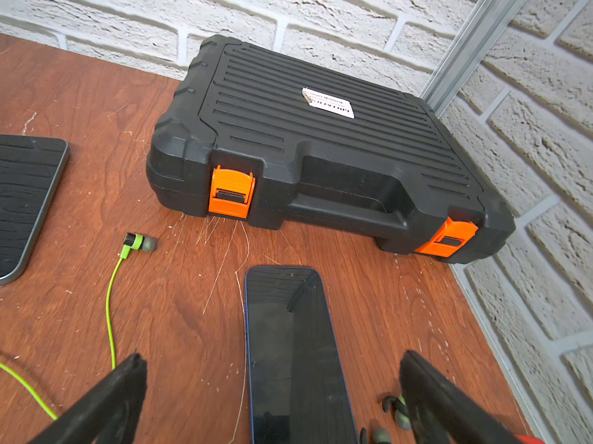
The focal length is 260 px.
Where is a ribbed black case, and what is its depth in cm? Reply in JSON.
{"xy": [315, 136], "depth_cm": 24.2}
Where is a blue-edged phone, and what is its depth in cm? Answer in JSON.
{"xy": [292, 353], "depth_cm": 18.9}
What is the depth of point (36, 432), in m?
0.135
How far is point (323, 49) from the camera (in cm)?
39.6
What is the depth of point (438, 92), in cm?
40.3
